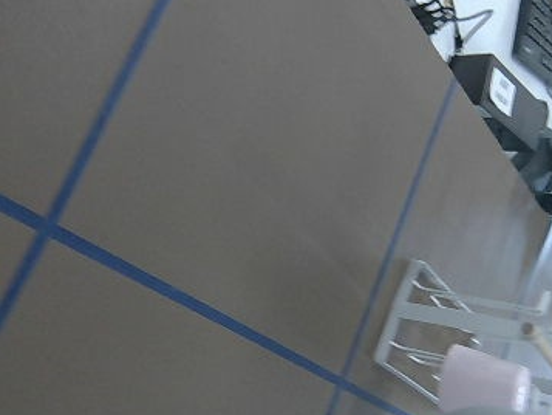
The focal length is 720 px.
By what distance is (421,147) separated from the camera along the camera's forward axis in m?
0.84

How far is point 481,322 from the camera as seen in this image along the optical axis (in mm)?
752

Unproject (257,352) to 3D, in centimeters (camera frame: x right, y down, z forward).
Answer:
(-1.7, 13.3, 66.1)

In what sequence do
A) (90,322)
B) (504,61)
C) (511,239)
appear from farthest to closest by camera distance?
(504,61)
(511,239)
(90,322)

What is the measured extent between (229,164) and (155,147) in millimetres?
79

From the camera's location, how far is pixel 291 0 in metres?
0.66

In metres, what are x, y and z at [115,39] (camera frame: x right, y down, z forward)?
(-0.112, -0.118, 0.525)

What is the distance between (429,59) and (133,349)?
491 mm

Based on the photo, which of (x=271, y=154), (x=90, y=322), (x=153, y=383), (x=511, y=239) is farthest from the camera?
(x=511, y=239)

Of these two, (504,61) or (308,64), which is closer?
(308,64)

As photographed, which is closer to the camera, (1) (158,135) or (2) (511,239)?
(1) (158,135)

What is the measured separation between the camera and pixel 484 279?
3.309 feet

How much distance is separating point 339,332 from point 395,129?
23.2cm

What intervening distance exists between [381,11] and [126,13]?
322mm

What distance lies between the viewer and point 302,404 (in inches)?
28.23

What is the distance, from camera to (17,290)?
0.48 m

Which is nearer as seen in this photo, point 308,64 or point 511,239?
point 308,64

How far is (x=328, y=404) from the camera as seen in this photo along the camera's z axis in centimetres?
75.1

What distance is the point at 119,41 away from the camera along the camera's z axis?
527 millimetres

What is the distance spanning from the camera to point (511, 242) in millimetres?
1065

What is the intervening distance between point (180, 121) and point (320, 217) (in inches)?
7.87

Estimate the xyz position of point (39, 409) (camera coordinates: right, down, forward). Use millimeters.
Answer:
(-160, 138, 501)

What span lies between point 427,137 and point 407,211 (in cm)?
9.5
